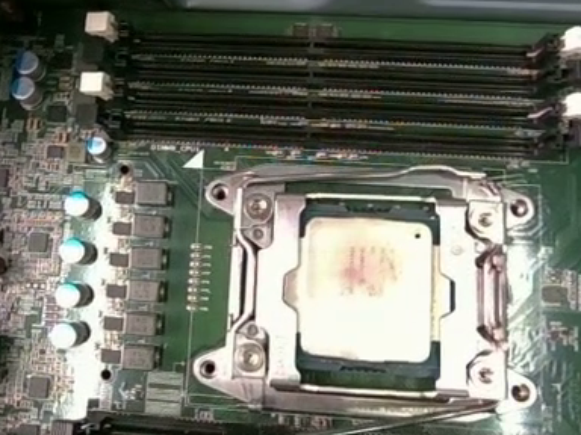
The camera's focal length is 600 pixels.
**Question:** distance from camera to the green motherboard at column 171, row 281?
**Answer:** 0.189 metres

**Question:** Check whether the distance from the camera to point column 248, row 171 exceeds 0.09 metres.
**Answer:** yes

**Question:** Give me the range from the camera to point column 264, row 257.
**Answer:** 0.186 metres

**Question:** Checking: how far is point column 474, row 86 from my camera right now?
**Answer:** 0.199 metres

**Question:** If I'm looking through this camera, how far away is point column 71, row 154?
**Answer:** 0.191 metres

